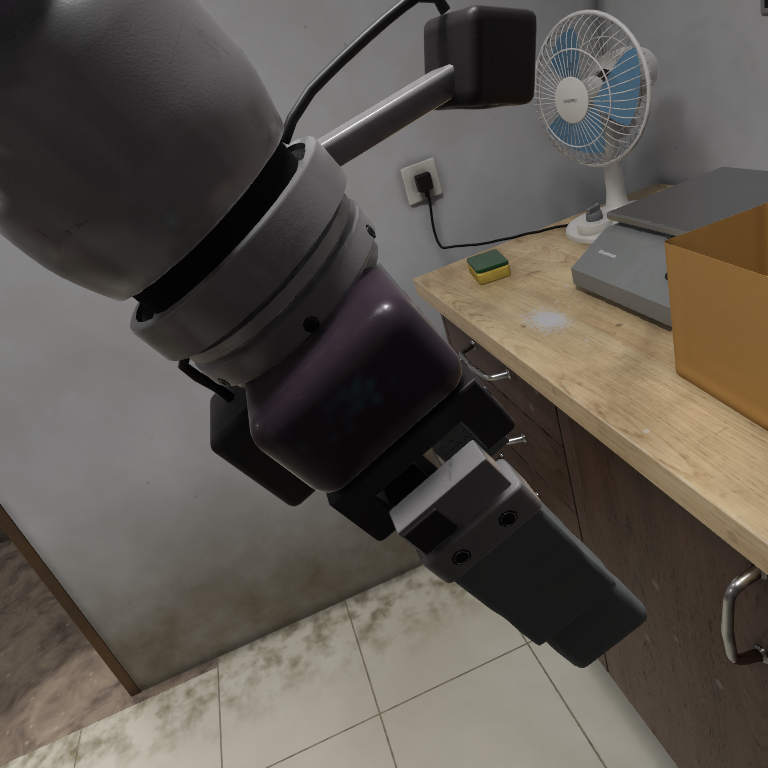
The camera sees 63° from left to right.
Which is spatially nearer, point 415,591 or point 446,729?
point 446,729

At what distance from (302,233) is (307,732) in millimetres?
1642

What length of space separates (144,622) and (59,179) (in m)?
1.817

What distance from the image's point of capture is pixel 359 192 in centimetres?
140.8

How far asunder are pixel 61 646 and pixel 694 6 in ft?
7.999

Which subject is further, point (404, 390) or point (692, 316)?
point (692, 316)

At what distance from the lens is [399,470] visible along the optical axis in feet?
0.511

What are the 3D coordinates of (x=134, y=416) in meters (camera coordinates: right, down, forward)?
(-0.590, 0.077, 1.465)

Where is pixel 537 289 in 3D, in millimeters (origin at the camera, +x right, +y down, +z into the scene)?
(274, -169, 1107)

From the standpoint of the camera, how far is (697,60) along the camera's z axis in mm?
1189

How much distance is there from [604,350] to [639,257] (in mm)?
175

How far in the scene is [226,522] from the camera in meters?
1.643

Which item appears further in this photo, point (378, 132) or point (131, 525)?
point (131, 525)

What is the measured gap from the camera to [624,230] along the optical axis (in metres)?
0.991

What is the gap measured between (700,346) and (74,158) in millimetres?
702

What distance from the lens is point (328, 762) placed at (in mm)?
1432

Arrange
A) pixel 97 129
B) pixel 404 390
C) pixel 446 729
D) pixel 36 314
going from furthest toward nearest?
pixel 446 729
pixel 36 314
pixel 404 390
pixel 97 129

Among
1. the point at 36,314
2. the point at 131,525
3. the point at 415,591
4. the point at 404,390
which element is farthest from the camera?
the point at 415,591

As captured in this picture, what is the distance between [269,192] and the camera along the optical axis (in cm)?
14.3

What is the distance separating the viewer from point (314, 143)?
153 millimetres

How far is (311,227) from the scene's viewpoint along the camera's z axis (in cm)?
14.2

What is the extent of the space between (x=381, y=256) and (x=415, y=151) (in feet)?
0.811

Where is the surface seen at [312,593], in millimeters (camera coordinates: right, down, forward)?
(-209, 612, 1811)
